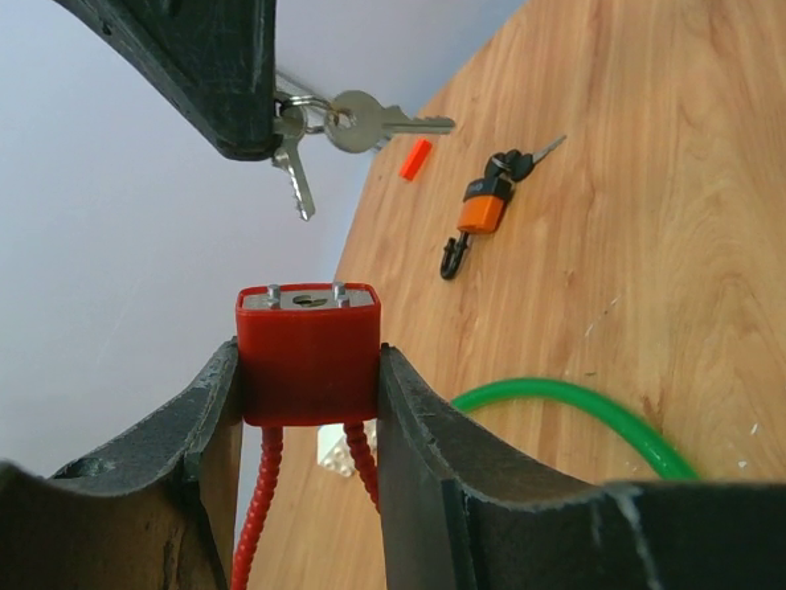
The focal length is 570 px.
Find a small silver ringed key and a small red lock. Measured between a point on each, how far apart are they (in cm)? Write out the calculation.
Small silver ringed key: at (364, 121), depth ~ 13.5 cm
Small red lock: at (310, 335), depth ~ 12.8 cm
Difference in the image plane ~ 5.2 cm
Depth difference = 13.5 - 12.8 = 0.7 cm
Straight-line distance = sqrt(difference in the image plane**2 + depth difference**2) = sqrt(5.2**2 + 0.7**2) = 5.2 cm
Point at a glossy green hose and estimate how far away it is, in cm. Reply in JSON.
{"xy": [633, 430], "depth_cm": 25.0}
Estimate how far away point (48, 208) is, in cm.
69.4
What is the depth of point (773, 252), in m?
0.240
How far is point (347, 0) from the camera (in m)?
0.746
